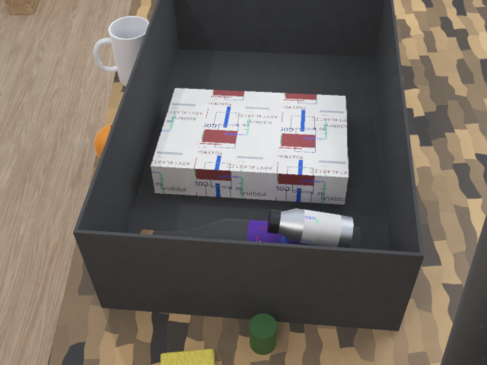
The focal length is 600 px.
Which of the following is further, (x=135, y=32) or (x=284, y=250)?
(x=135, y=32)

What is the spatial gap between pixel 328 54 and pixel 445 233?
462 mm

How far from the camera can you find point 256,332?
746 millimetres

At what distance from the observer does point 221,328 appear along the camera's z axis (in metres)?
0.801

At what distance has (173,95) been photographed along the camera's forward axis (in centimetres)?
103.1

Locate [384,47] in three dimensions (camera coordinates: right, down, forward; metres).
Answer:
(0.248, -0.237, 1.059)

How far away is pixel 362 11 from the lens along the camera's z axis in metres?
1.115

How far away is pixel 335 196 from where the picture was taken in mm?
909

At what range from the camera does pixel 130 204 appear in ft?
3.032

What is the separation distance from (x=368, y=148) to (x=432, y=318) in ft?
1.056

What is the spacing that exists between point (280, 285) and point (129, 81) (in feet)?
1.236

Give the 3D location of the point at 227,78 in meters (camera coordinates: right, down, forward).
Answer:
(-0.030, -0.198, 1.152)

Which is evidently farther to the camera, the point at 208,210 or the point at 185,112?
the point at 185,112

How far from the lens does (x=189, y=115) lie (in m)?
0.991

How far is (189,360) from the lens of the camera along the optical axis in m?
0.739

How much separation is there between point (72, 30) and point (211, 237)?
1787 mm

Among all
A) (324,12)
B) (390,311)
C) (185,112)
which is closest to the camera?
(390,311)
